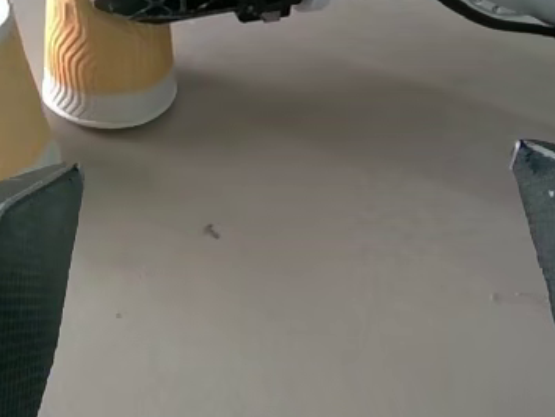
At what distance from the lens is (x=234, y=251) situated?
268 millimetres

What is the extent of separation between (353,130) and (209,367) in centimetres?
15.4

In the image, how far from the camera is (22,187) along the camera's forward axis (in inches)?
3.17

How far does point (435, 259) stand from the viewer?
280mm

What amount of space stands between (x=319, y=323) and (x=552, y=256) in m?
0.163

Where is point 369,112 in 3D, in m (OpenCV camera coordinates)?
(0.050, -0.054, 0.341)

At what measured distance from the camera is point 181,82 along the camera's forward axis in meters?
0.341

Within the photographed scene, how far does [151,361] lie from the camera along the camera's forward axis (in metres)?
0.230

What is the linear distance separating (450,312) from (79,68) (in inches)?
7.87

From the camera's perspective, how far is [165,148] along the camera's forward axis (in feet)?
0.996

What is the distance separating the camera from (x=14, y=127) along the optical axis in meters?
0.255

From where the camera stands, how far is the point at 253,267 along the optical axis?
0.869 feet

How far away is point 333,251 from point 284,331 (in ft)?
0.152

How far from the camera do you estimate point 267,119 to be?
0.327m

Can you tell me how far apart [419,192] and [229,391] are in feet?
0.450

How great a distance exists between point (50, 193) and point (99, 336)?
0.161m

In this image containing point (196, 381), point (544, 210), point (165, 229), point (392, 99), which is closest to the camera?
point (544, 210)

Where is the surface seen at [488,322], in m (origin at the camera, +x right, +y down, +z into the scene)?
(0.085, 0.046, 0.261)

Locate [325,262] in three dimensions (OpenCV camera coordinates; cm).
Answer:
(2.0, 2.3, 27.1)

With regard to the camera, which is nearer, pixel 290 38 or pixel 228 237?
pixel 228 237

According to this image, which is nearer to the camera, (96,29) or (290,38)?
(96,29)

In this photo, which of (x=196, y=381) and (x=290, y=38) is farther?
(x=290, y=38)

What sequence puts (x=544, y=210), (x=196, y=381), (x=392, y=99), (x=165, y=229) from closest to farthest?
(x=544, y=210)
(x=196, y=381)
(x=165, y=229)
(x=392, y=99)
